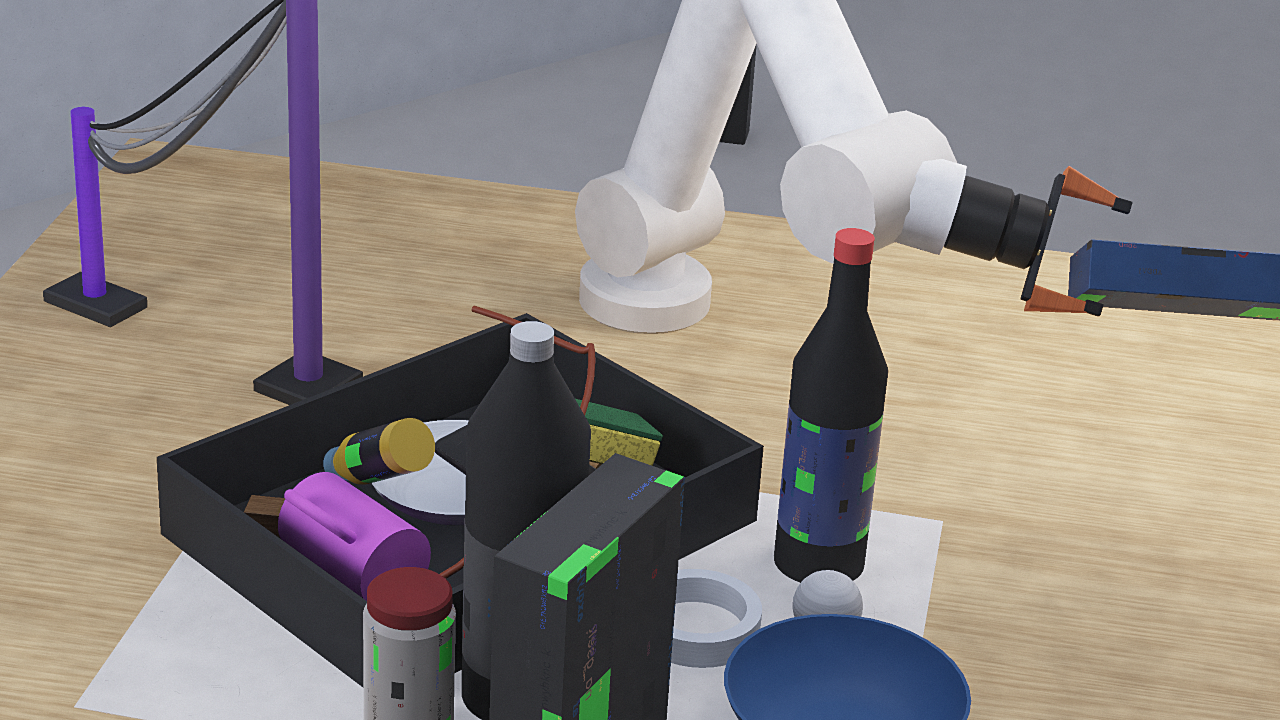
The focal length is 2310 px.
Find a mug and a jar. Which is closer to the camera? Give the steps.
Mug: at (348, 532), depth ≈ 179.0 cm
Jar: at (409, 646), depth ≈ 157.6 cm
Comparison: 157.6 < 179.0
Answer: jar
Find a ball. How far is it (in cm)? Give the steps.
Pixel: (827, 595)
Edges: (795, 593), (860, 593)
Apparent span = 860 - 795 = 65 px
Real span ≈ 5.1 cm
Depth = focal length × real span / apparent span = 2310 × 5.1 / 65 = 181.2 cm
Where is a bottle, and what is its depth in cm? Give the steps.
Pixel: (382, 452)
Edges: (372, 428), (385, 478)
Apparent span = √((385 - 372)² + (478 - 428)²) = 52 px
Real span ≈ 4.2 cm
Depth = focal length × real span / apparent span = 2310 × 4.2 / 52 = 186.6 cm
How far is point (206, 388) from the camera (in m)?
2.118
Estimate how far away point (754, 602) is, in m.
1.825
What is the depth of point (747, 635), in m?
1.792
